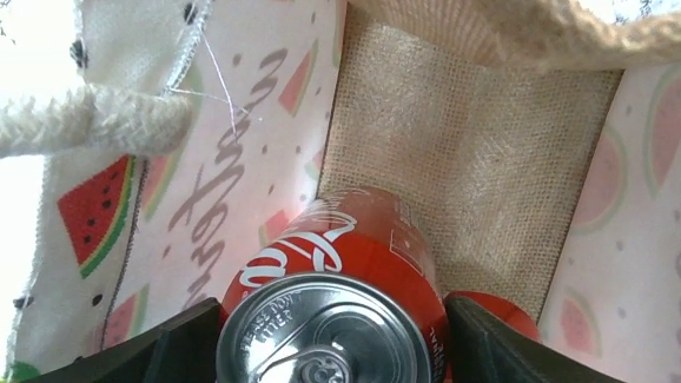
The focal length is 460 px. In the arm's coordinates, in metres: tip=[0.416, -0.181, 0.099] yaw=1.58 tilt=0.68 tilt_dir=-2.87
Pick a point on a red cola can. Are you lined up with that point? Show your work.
Red cola can: at (330, 352)
Spot straight below the gripper: (334, 307)
Offset right in the image: about 0.009 m
Offset up in the image: about 0.004 m
Image right, in the arm's axes = (cos(yaw), sin(yaw)) = (cos(1.58), sin(1.58)) = (-0.009, 1.000)
Image up, in the arm's axes = (-sin(yaw), cos(yaw)) = (-1.000, -0.009)
Move = offset right * image right + offset up * image up = 0.009 * (-0.009, 1.000) + 0.004 * (-1.000, -0.009) = (-0.004, 0.009) m
Target = tip + move = (0.416, -0.181) + (-0.004, 0.009) = (0.412, -0.172) m
Distance to move = sqrt((-0.004)^2 + 0.009^2) = 0.010 m
Lined up (within 0.02 m)? 0.010 < 0.02, so yes
